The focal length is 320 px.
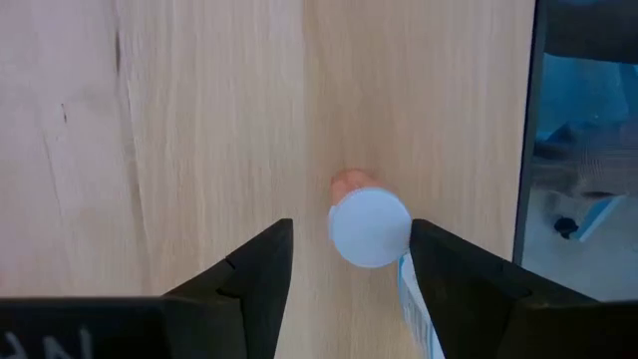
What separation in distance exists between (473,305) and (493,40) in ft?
0.47

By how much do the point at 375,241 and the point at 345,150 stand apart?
0.231ft

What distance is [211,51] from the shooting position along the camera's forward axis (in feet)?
0.51

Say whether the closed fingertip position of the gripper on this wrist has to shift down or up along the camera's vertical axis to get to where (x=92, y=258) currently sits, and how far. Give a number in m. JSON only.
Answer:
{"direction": "down", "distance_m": 0.033}

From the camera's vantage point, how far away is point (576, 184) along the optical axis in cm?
55.5

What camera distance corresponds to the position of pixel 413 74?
16.1 cm

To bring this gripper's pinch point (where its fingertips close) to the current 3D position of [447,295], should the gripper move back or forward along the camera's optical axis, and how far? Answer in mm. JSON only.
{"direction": "back", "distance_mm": 31}

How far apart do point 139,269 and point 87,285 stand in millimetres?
39

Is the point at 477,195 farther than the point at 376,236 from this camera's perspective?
Yes

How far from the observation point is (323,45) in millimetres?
157

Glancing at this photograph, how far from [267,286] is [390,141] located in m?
0.11

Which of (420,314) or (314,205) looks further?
(314,205)

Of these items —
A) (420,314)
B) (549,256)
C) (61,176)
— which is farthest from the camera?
(549,256)

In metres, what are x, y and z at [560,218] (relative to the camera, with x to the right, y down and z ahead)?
(0.823, 0.126, 1.100)

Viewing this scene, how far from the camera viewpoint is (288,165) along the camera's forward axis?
0.17 m

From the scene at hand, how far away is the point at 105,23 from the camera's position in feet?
0.63

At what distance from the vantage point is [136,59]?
15.6 cm

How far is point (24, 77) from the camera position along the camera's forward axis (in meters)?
0.20

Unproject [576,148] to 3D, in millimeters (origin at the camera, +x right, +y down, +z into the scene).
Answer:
(437, -59, 547)

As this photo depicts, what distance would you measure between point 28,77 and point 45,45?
2.3 centimetres

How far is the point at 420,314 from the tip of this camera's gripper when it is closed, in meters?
0.06

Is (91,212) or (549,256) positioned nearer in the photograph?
(91,212)

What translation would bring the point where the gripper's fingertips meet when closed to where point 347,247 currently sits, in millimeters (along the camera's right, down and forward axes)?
(-2, 3, -2)

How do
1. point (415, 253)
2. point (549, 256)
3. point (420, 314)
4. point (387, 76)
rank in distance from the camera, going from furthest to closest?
point (549, 256) → point (387, 76) → point (420, 314) → point (415, 253)

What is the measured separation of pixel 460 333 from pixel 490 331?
0.50 inches

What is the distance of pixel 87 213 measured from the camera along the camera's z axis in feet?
0.70

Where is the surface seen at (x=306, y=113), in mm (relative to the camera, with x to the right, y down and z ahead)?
(-8, -35, 163)
